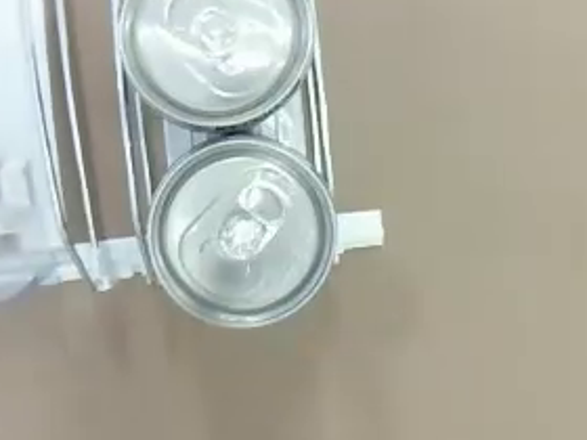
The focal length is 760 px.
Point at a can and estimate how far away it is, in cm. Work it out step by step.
Position in the image: (214, 15)
Edge pixels: (120, 35), (313, 35)
Apparent size = 313 - 120 = 193 px
Real size: about 5.5 cm
Depth = focal length * real size / apparent size = 760 * 5.5 / 193 = 21.7 cm
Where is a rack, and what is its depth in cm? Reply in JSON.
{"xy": [1, 221], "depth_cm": 34.3}
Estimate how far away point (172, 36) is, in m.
0.204
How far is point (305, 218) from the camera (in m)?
0.216
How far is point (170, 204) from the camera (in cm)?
21.4
